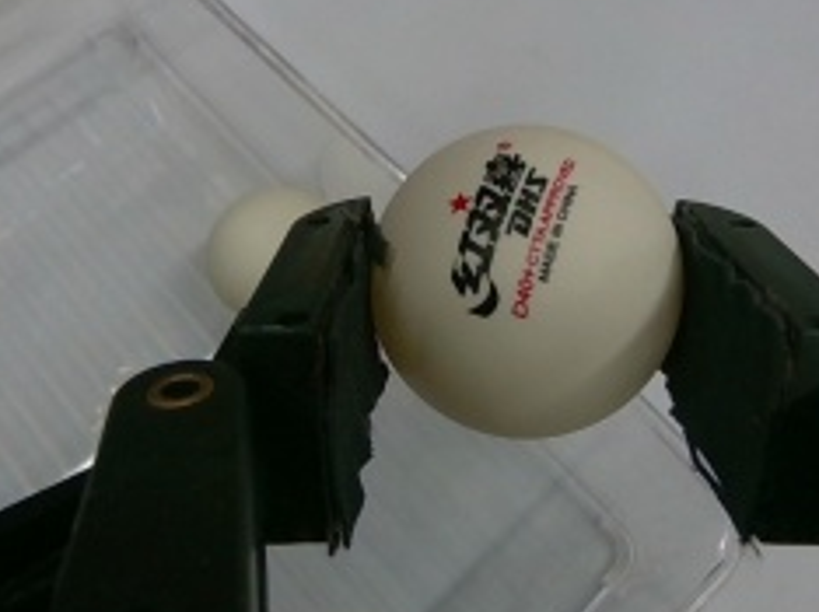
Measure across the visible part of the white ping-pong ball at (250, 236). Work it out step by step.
True size ~ 3.2 cm
Endpoints: (213, 285), (288, 188)
Size in the image = sqrt((288 - 213)**2 + (285 - 188)**2) = 123 px
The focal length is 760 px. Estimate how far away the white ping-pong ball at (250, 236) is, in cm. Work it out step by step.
Distance from the camera = focal length * true size / size in the image = 760 * 3.2 / 123 = 19.8 cm
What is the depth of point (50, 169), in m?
0.248
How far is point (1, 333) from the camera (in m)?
0.226
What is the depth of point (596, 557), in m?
0.206
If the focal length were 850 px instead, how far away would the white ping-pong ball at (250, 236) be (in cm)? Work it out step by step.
Distance from the camera = focal length * true size / size in the image = 850 * 3.2 / 123 = 22.1 cm
